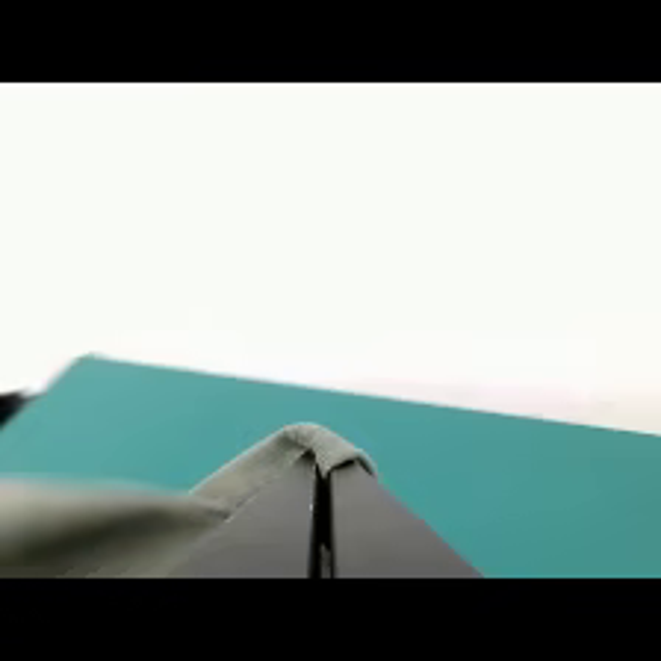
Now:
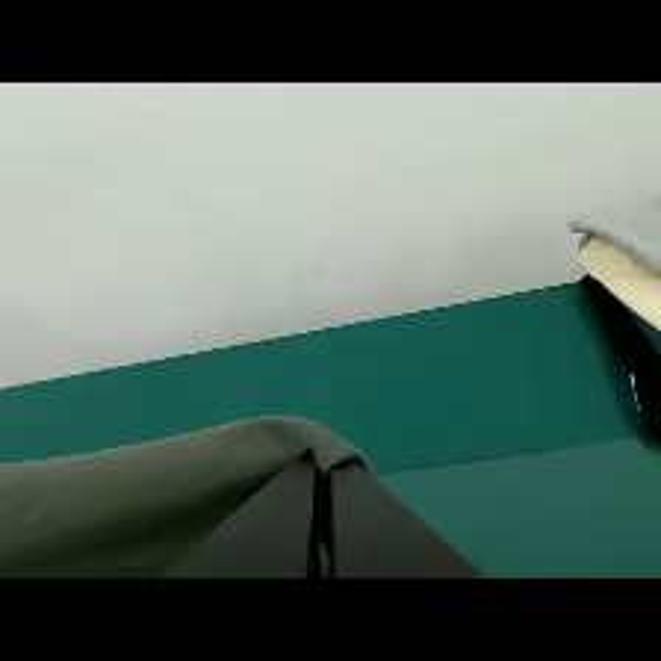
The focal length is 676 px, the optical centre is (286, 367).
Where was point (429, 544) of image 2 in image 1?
on the gripper
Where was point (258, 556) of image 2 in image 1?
on the gripper
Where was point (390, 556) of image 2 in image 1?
on the gripper
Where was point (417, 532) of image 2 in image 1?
on the gripper
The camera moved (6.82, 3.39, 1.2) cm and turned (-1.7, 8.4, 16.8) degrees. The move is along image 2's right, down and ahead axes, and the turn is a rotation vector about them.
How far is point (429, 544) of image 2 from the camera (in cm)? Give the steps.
In image 1: it moves with the camera, so can't triangulate
Depth by eye ≈ 11.2 cm
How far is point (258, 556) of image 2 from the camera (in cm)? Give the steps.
In image 1: it moves with the camera, so can't triangulate
Depth by eye ≈ 11.0 cm
